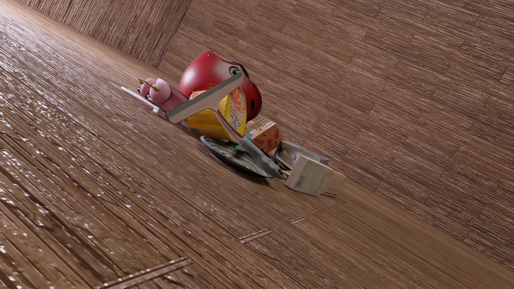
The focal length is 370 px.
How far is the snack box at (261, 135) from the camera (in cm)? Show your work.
Edge pixels: (247, 122), (277, 146)
True size ≈ 12.6 cm
Apparent size = sqrt((277 - 247)^2 + (146 - 122)^2) = 38 px
Distance = focal length * true size / apparent size = 370 * 12.6 / 38 = 122.7 cm
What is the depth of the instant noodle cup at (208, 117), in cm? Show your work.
Edge pixels: (186, 119), (246, 119)
True size ≈ 14.6 cm
Apparent size = 246 - 186 = 60 px
Distance = focal length * true size / apparent size = 370 * 14.6 / 60 = 90.0 cm
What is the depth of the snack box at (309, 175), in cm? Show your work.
Edge pixels: (315, 160), (299, 191)
True size ≈ 8.9 cm
Apparent size = sqrt((315 - 299)^2 + (191 - 160)^2) = 35 px
Distance = focal length * true size / apparent size = 370 * 8.9 / 35 = 94.1 cm
